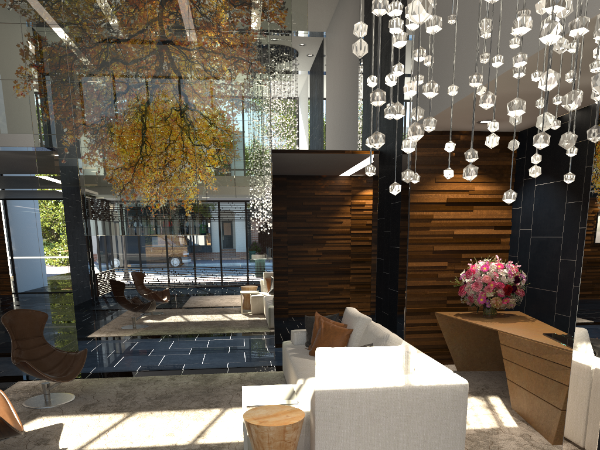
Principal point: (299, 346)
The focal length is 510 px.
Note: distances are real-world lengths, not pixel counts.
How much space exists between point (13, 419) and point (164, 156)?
3.62 m

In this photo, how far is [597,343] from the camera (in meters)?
2.87

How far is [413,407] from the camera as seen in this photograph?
3307 millimetres

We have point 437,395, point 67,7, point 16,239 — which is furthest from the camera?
point 16,239

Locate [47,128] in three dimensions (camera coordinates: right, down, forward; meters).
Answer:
(-2.88, -2.49, 5.75)

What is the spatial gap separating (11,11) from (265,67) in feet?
9.14

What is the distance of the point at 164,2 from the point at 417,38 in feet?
9.28

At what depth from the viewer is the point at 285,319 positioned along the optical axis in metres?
10.2

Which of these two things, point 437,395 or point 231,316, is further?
point 231,316

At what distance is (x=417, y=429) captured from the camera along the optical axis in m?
3.34

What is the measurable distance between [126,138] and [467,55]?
149 inches

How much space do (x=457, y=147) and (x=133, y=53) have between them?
385cm

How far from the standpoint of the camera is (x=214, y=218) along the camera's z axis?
7.06 metres

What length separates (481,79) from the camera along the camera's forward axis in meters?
1.32

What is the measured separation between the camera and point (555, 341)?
421 cm

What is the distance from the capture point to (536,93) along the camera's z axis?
432 cm

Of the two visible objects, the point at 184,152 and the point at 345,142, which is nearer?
the point at 184,152

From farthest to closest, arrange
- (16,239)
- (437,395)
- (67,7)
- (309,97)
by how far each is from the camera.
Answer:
1. (16,239)
2. (309,97)
3. (67,7)
4. (437,395)

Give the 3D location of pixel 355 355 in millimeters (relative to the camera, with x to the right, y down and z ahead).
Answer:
(380, 61, 3431)

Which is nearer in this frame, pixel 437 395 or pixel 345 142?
pixel 437 395

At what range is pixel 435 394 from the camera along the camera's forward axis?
10.9ft

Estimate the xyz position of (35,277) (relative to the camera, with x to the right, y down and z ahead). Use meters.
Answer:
(-8.14, -2.12, 15.54)

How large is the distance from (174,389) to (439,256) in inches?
137
